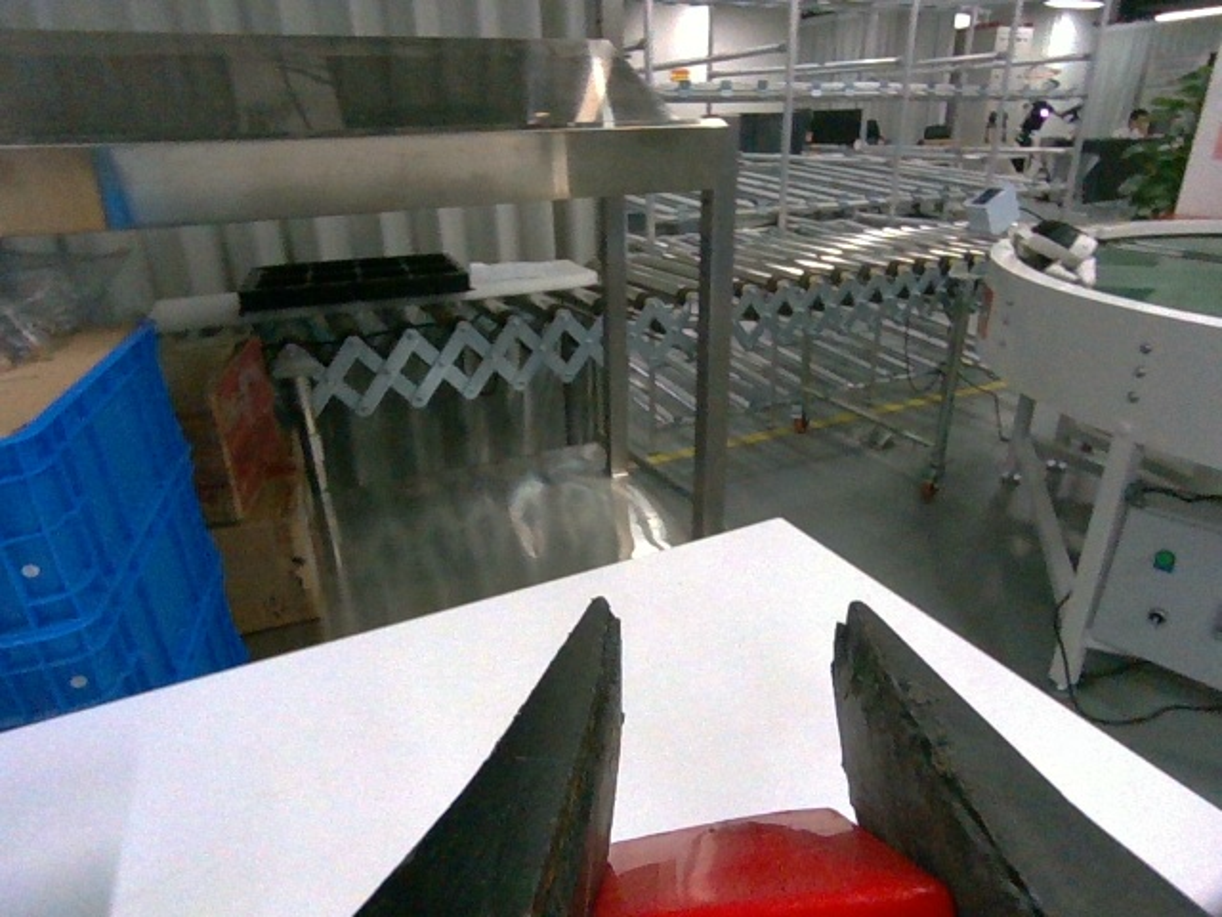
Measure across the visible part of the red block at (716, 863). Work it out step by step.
True size: about 3.0 cm
Opposite edges: (610, 863), (913, 863)
Size in pixels = 913 - 610 = 303 px
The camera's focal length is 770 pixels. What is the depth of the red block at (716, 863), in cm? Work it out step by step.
Depth = focal length * true size / size in pixels = 770 * 3.0 / 303 = 7.6 cm
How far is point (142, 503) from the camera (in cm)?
77.1
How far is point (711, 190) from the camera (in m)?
1.026
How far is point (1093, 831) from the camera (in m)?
0.064
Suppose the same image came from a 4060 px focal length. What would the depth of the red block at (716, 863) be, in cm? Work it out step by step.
Depth = focal length * true size / size in pixels = 4060 * 3.0 / 303 = 40.2 cm
